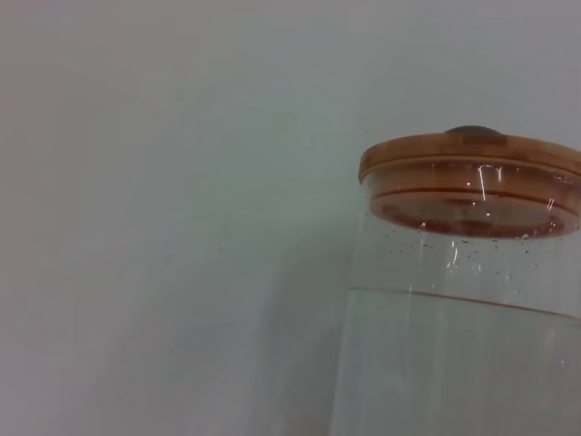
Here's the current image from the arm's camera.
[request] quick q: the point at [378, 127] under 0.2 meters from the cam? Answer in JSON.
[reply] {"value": false}
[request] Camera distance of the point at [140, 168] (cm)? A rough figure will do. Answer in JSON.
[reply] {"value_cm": 44}
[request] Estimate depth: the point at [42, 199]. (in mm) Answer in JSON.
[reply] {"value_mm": 431}
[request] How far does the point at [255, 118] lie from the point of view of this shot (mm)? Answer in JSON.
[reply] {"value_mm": 463}
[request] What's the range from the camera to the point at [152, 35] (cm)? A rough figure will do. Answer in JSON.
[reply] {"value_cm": 47}
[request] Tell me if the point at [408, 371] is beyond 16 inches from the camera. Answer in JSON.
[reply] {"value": false}
